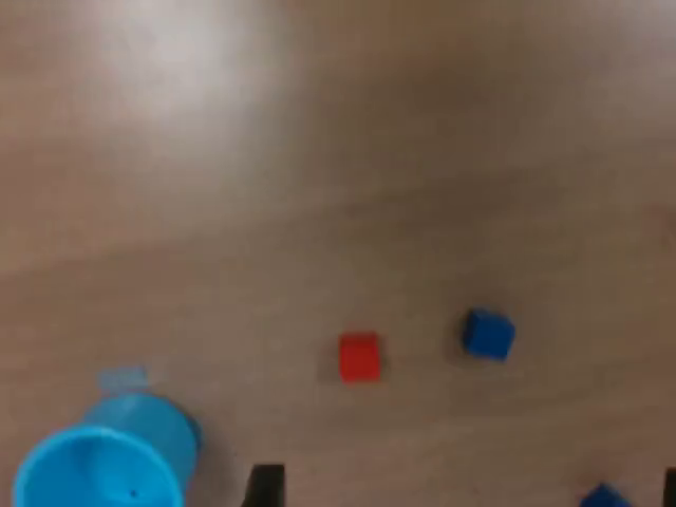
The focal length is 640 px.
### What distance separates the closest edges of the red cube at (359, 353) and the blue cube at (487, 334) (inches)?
2 inches.

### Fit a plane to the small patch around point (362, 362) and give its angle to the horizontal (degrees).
10 degrees.

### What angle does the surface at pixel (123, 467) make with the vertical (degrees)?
89 degrees.

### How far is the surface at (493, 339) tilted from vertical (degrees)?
89 degrees.

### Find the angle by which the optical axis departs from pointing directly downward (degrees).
10 degrees.

